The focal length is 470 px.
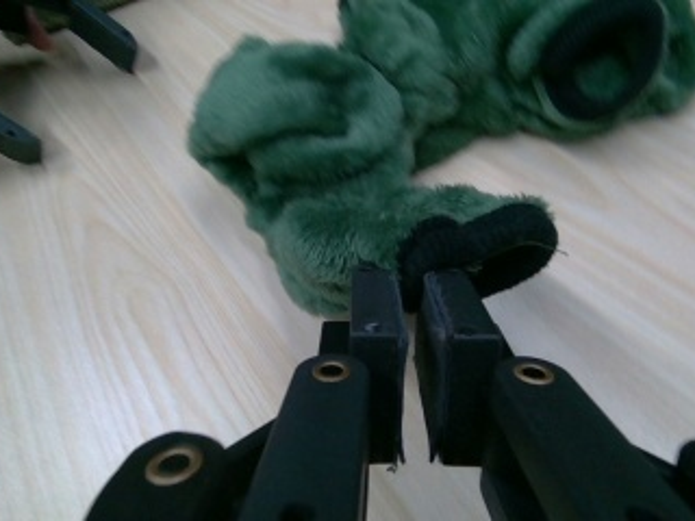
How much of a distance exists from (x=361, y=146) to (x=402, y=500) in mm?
118

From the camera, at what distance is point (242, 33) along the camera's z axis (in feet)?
0.981

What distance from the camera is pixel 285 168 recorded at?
17.1 centimetres

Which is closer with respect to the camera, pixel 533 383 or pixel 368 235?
pixel 533 383

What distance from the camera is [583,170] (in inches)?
7.77

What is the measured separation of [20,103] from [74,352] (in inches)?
7.67

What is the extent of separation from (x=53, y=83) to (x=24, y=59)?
49 millimetres

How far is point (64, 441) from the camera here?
15.8 cm

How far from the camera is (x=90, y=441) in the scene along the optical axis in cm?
15.7

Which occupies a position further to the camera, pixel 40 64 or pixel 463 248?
pixel 40 64

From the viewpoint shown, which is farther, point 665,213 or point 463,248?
point 665,213

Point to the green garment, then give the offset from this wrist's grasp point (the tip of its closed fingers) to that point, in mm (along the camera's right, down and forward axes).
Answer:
[333, 140], offset (-16, -51, 61)

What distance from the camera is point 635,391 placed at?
0.469 ft

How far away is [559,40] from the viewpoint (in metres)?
0.168

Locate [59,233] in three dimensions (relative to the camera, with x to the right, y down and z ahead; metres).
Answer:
(-0.131, -0.012, 0.217)

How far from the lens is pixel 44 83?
0.298 metres

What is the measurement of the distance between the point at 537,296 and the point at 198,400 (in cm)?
12.3

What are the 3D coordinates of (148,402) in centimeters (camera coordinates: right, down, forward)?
(-6.8, 4.9, 16.2)
